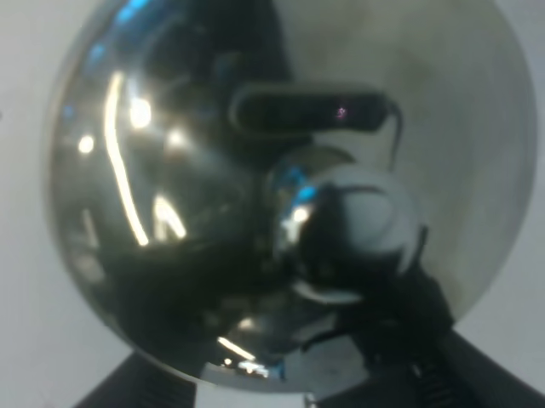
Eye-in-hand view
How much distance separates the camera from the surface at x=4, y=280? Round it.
About 0.17 meters.

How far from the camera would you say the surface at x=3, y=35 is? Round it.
About 0.17 meters.

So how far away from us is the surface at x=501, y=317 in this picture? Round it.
About 0.21 meters.

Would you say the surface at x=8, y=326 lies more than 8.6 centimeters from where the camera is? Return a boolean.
True

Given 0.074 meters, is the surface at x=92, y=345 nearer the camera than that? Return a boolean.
False

